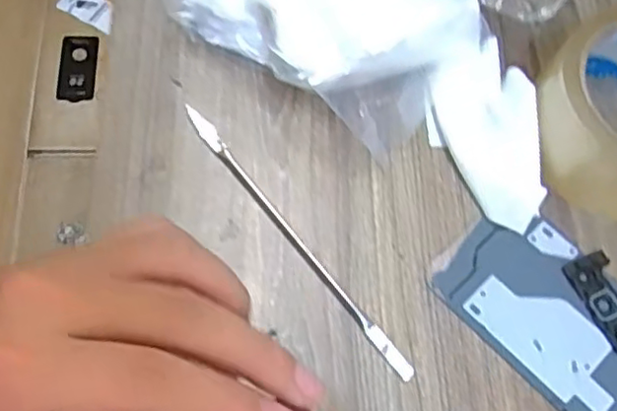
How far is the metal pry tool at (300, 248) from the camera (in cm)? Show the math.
Edges: (184, 104), (411, 378)
Real size across the line of sight ≈ 17.4 cm
Size in pixels = √((411 − 184)² + (378 − 104)²) = 356 px
Focal length ≈ 630 px
Depth = focal length × real size / size in pixels = 630 × 17.4 / 356 = 30.8 cm
